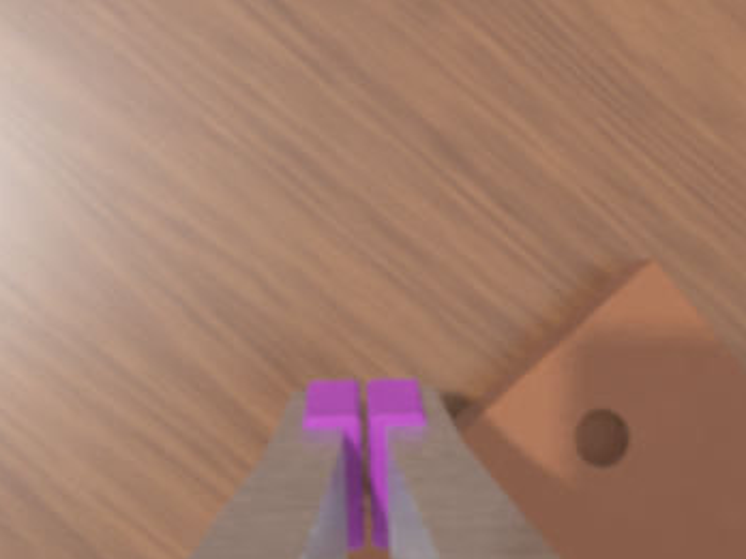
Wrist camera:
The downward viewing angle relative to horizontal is 81 degrees.
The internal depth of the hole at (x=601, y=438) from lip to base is 0.4 centimeters.
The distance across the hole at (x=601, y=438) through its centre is 1.1 centimeters.
